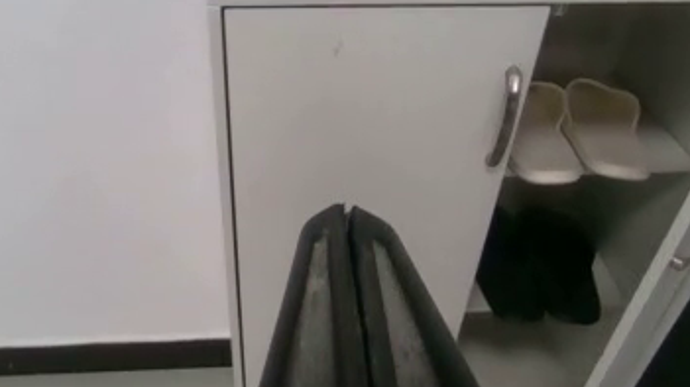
Looking at this photo, what's the depth of the spot at pixel (154, 32)? (Unit: centimetres) Roughly is fine. Just the number.
=> 84
What's the range from the camera to the spot at pixel (598, 120)? (Unit: centimetres) Roughly is fine. Just the number.
=> 83
Going by depth from the camera, is the spot at pixel (172, 374) the nearer one relative to the spot at pixel (598, 217)?
=> No.
Give me the range from the camera to the spot at pixel (193, 156). (Unit: centimetres) Roughly is fine. Just the number.
=> 95
Where along the depth axis is the spot at pixel (535, 187), counting from the camera? (Unit: centimetres) Roughly is fine. Just the number.
=> 107
